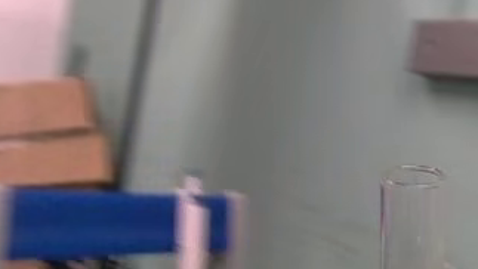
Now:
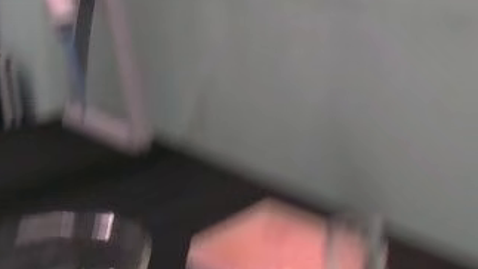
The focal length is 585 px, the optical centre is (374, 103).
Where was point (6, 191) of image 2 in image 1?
out of view
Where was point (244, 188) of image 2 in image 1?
out of view
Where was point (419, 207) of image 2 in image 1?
out of view
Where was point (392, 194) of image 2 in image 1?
out of view
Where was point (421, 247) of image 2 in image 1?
out of view
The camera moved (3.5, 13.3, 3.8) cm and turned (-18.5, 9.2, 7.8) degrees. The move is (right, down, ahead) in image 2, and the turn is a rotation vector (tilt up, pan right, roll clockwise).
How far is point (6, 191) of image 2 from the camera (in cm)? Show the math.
Same point in image 1: out of view, so can't triangulate
Estimated depth ~ 59.3 cm
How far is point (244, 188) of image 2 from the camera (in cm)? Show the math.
Same point in image 1: out of view, so can't triangulate
Estimated depth ~ 62.2 cm
